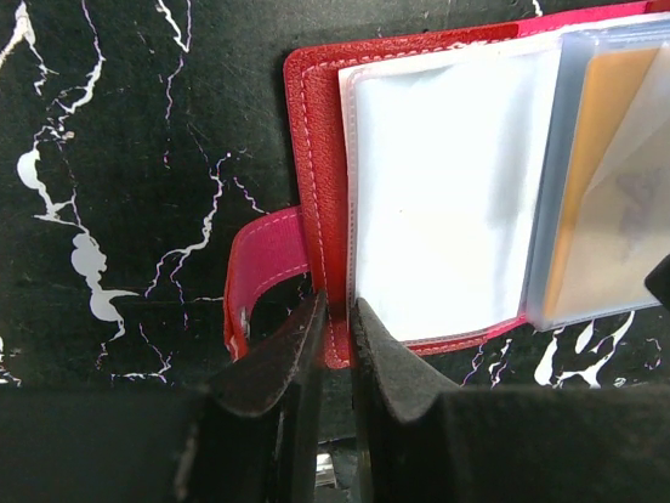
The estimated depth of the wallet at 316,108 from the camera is 4.5 inches.
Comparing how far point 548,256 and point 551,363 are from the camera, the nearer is point 548,256.
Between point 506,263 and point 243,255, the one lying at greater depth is point 506,263.
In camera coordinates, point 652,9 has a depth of 5.0 inches.
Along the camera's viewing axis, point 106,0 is 3.9 inches out.
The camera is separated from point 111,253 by 5.1 inches.
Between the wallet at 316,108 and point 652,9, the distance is 3.8 inches.
